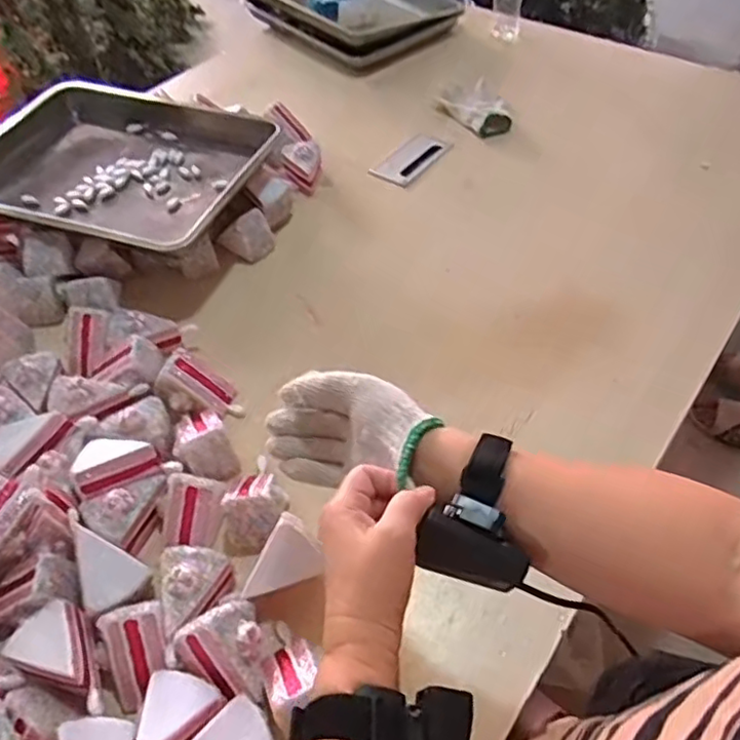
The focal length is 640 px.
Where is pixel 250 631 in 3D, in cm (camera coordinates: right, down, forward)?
(-10.7, 23.7, 57.8)

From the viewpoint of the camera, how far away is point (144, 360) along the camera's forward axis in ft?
2.616

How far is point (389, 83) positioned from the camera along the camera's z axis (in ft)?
4.297

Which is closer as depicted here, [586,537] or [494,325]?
[586,537]

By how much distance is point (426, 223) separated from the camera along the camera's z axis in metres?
1.054

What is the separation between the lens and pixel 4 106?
7.844 ft

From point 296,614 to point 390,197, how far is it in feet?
2.331

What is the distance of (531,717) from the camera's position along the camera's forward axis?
116.8 centimetres

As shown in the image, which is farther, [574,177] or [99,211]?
[574,177]

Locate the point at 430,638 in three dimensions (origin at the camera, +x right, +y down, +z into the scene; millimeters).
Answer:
(60, 265, 625)

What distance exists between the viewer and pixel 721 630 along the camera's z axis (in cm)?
35.3

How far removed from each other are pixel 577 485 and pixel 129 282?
0.771 metres

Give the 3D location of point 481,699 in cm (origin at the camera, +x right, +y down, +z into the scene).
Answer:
(10.3, 30.4, 58.4)

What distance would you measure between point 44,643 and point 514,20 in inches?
58.11

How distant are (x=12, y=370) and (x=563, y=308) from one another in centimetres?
80.4

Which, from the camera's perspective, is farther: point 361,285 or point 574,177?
point 574,177

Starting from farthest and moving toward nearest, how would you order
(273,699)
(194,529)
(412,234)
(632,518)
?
(412,234), (194,529), (273,699), (632,518)

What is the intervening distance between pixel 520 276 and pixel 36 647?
2.742 feet

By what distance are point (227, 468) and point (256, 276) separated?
327 millimetres

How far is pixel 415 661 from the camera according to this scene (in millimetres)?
615

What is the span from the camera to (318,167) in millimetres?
1091

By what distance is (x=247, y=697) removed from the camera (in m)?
0.556

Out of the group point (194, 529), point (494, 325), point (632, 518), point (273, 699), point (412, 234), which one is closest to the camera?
point (632, 518)
